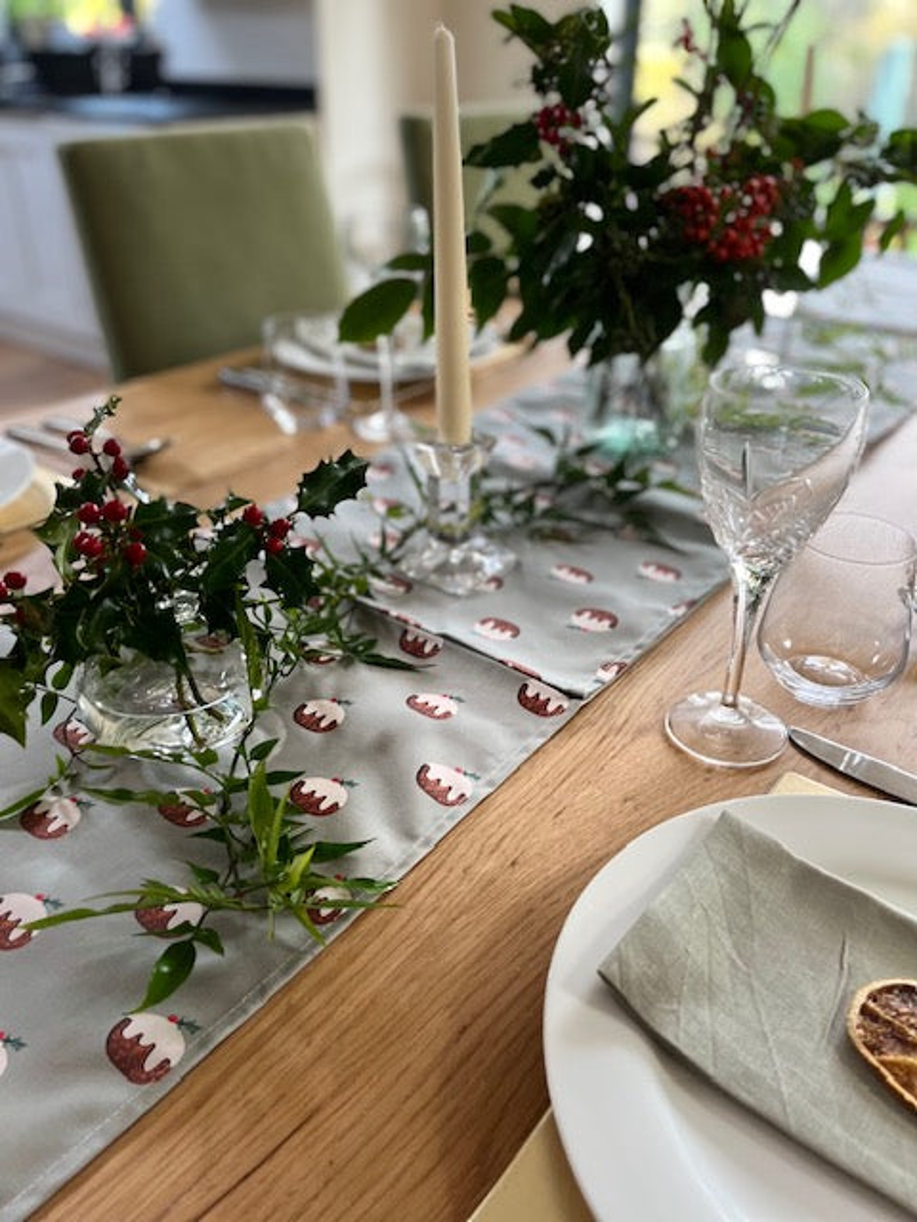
what's the real distance the white taper candle located at (x=449, y=251) to the white dinner plate located at (x=369, y=358)
Report lengths in metres. Round it. Tell me briefly.

Straight line: 0.49 m.

Is it the case that the crystal wine glass located at (x=765, y=522) lies farther from the camera than the white dinner plate located at (x=369, y=358)?

No.

If I drew a straight line from the clear glass vase located at (x=169, y=701) to the crystal wine glass located at (x=765, y=522), how long would it be in metres? Round it. Answer in a sentence.

My estimate is 0.33 m.

which is deeper the spot at (x=902, y=453) or the white taper candle
Answer in a sentence.

The spot at (x=902, y=453) is farther.

Depth check: which is nearer the camera, the spot at (x=912, y=170) or the clear glass vase located at (x=169, y=701)? Tell me briefly.

The clear glass vase located at (x=169, y=701), it seems.

How much extra distance from the camera does the spot at (x=190, y=170) have compared with the spot at (x=211, y=592) in metres? Round it. Tell me briefly.

By about 0.79 m.

Checking: how far is the spot at (x=190, y=170) from the spot at (x=211, y=592) in metres? Round it. Tell me briefly.

Looks like 0.91 m.

